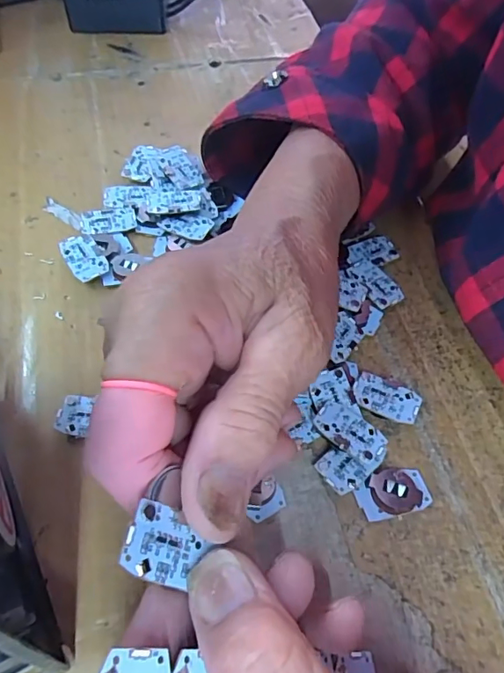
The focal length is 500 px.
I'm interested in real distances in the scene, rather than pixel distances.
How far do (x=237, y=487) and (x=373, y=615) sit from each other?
0.293 ft

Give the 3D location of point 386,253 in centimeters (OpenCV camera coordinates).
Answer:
(7.3, -4.5, 27.6)

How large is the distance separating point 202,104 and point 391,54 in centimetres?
14.1

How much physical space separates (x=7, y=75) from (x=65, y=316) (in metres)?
0.223

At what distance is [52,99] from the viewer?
1.128ft

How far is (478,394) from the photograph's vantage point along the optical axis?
0.771 ft

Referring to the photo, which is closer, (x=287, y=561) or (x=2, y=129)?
(x=287, y=561)

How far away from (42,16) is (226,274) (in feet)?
1.247

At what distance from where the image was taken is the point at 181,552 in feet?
0.418

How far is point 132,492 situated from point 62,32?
0.398m

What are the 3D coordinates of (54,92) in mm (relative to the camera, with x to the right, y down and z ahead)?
(-136, -167, 348)

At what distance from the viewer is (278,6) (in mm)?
439

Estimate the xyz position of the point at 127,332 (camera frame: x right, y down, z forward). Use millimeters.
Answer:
(-34, -1, 135)

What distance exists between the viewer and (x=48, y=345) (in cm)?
23.5

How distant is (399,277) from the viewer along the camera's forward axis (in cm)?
27.4

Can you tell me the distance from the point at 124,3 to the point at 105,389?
36.2 centimetres

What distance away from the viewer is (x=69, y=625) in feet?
0.558

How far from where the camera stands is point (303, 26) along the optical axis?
42.0cm

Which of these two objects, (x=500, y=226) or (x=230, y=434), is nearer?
(x=230, y=434)

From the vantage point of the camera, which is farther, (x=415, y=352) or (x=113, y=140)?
(x=113, y=140)

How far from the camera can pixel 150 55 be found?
384 millimetres

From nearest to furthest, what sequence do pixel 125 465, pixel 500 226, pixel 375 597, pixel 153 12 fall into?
pixel 125 465, pixel 375 597, pixel 500 226, pixel 153 12

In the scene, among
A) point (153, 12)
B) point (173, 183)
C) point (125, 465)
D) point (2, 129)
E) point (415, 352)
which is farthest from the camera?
point (153, 12)
